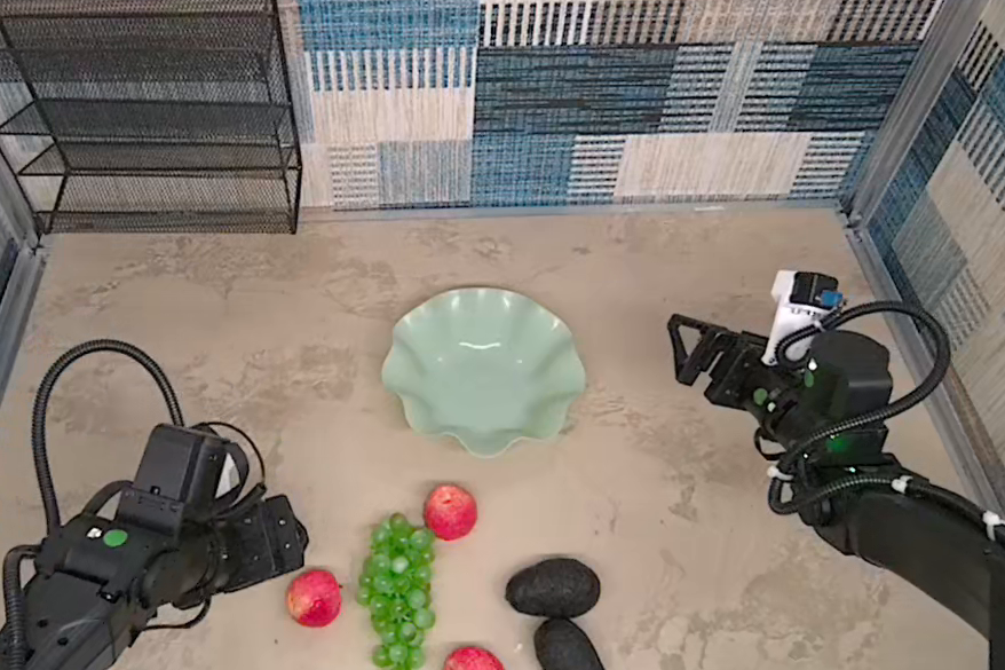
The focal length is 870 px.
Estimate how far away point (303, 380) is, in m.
1.060
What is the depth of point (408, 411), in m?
0.952
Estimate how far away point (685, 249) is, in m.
1.192
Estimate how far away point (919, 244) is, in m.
1.148
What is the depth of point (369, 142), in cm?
118.4
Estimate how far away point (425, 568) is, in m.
0.876
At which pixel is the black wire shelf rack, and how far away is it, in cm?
(119, 104), 112.9 cm
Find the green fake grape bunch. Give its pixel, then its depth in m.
(397, 583), 0.851 m
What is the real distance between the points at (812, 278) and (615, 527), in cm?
33.8
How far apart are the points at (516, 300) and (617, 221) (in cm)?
26.0
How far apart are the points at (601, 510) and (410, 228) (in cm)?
48.3
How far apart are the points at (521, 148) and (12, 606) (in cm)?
88.0
